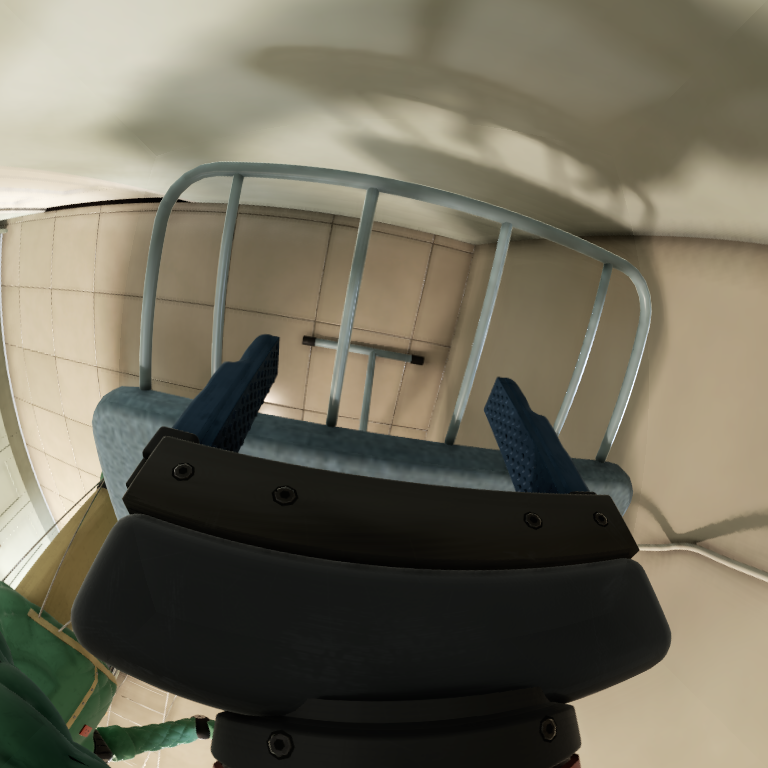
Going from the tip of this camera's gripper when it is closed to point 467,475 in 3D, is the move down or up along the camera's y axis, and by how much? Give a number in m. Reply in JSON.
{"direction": "down", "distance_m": 0.052}

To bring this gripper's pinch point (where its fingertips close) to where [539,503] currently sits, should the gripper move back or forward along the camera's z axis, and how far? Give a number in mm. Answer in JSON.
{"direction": "back", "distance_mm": 86}

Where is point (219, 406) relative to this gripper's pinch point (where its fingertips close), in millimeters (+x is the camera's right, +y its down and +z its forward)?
(-51, 11, -60)

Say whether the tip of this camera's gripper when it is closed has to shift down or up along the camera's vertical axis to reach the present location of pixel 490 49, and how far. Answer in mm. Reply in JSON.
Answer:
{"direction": "up", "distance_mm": 154}

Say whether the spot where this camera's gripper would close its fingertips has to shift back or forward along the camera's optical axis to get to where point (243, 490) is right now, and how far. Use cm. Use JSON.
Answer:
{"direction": "back", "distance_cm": 9.7}

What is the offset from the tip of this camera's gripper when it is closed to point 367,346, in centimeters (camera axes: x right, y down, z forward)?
(-5.3, -11.2, 89.1)

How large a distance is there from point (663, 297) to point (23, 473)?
2623mm

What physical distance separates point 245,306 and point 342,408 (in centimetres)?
46.0

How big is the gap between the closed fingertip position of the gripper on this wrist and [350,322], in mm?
31

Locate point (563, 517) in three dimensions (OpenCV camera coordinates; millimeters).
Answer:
(40, 30, 64)

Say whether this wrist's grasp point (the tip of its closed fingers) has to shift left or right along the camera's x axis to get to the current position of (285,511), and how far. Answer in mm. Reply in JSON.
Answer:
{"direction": "left", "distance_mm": 19}

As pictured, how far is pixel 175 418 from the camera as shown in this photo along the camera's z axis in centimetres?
15.4

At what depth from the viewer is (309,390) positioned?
108.8 cm

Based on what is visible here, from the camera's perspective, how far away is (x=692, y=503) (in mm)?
190

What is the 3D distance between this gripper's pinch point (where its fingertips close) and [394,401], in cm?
96.3

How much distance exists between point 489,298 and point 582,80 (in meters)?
0.13

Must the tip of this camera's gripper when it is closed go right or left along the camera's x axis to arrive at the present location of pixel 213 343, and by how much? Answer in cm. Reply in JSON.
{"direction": "left", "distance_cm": 9.0}

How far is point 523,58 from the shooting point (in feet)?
0.32

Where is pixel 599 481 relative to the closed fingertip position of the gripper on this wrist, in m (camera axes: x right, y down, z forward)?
(0.137, 0.067, 0.028)

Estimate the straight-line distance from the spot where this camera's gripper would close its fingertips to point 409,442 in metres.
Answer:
0.05
